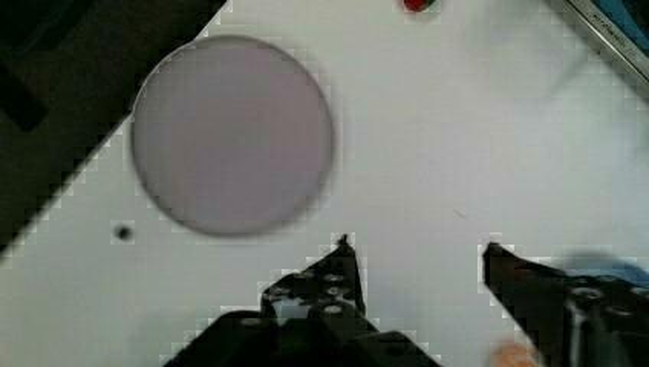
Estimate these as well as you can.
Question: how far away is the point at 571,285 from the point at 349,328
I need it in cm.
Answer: It's about 6.8 cm.

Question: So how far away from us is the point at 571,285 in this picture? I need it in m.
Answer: It's about 0.129 m away.

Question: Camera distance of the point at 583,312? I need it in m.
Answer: Depth: 0.118 m.

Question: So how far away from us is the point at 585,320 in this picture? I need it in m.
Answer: 0.117 m, roughly.

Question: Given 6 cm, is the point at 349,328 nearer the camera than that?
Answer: No

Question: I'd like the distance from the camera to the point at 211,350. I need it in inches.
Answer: Roughly 3.7 in.

